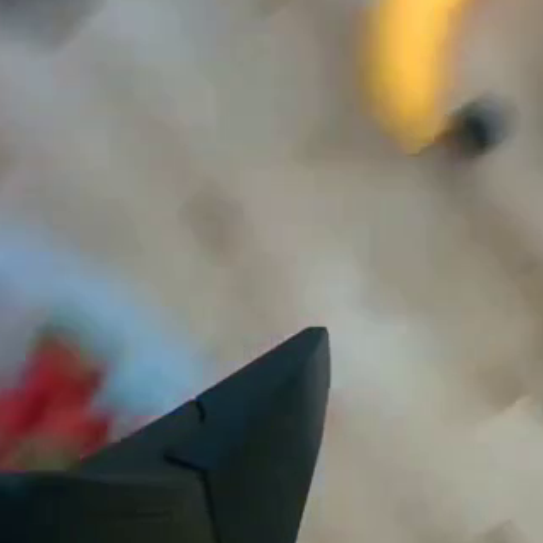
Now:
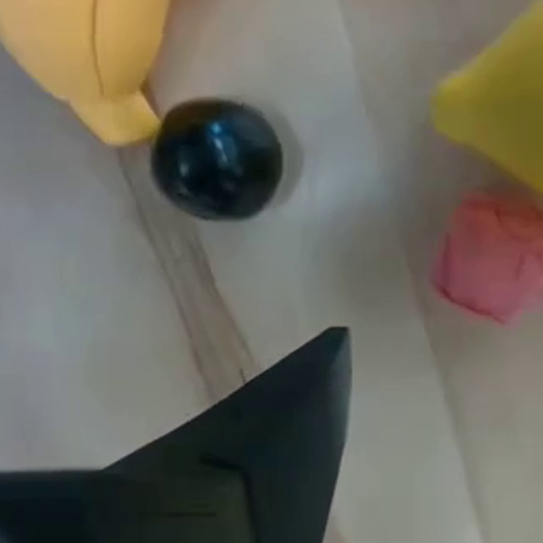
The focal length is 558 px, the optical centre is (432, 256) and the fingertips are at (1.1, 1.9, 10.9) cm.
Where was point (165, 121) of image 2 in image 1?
[459, 117]
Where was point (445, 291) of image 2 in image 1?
out of view
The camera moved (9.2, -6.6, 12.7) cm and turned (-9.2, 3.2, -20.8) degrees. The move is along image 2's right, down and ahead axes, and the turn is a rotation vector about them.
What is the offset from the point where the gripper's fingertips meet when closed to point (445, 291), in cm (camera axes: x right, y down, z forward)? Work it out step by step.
Match in image 1: out of view, so can't triangulate
Depth by eye ~ 10.8 cm
Right of the camera = (x - centre x) * depth / focal length = (445 - 432) * 10.8 / 558 = 0.3 cm
Down from the camera = (y - centre y) * depth / focal length = (291 - 256) * 10.8 / 558 = 0.7 cm
From the fingertips = (right, down, depth) - fingertips = (0.3, 0.7, 10.8) - (1.1, 1.9, 10.9) = (-0.8, -1.2, -0.1) cm
If I closed now, would that point be between the fingertips? maybe
